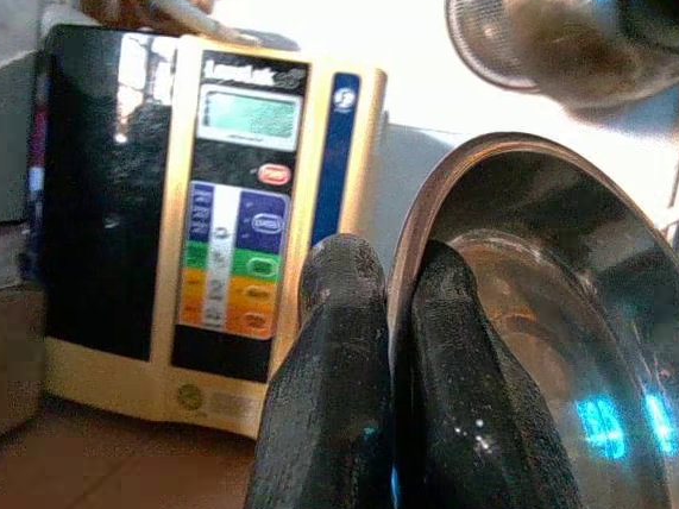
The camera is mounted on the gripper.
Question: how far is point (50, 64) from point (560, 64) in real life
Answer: 14.9 inches.

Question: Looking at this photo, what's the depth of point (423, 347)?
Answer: 2.7 inches.

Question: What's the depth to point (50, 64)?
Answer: 13.3 inches.

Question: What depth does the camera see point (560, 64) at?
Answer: 14.6 inches.

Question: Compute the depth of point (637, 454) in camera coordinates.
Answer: 6.9 inches.

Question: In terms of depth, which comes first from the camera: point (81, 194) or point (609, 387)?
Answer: Point (609, 387).

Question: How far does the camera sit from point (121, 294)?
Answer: 13.6 inches.

